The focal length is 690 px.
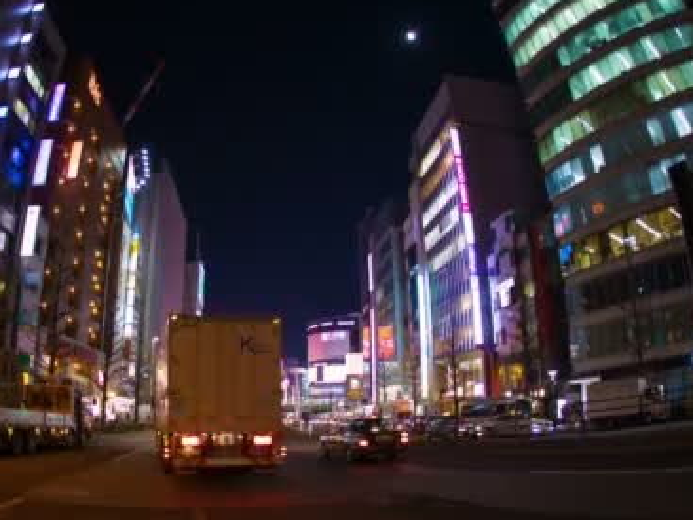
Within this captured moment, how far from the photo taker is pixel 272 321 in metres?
19.0

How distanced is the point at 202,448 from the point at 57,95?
214 ft

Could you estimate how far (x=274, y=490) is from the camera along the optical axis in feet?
52.8

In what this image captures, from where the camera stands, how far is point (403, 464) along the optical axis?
2485cm

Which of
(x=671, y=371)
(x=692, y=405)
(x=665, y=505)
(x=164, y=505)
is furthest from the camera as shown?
(x=671, y=371)

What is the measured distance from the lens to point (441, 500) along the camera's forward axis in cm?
1372

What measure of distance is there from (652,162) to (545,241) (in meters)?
19.2

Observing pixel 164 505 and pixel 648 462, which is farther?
pixel 648 462

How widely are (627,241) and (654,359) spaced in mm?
9905

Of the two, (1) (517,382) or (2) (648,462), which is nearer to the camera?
(2) (648,462)

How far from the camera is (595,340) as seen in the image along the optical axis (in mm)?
65329

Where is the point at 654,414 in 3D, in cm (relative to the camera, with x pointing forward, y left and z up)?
(3607, -1490, -759)

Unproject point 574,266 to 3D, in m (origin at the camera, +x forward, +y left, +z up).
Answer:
(68.22, -21.18, -0.62)

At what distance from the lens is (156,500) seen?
44.3ft

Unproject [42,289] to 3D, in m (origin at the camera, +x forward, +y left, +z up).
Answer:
(68.44, 31.71, -3.10)

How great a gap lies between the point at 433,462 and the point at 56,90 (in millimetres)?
64680

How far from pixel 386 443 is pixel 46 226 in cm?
5214

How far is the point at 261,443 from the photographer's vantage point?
713 inches

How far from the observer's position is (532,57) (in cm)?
7385

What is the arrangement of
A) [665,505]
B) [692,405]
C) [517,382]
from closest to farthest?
1. [665,505]
2. [692,405]
3. [517,382]

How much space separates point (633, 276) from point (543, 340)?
17.1 m

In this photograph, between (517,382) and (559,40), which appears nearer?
(559,40)

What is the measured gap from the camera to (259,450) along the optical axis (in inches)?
711
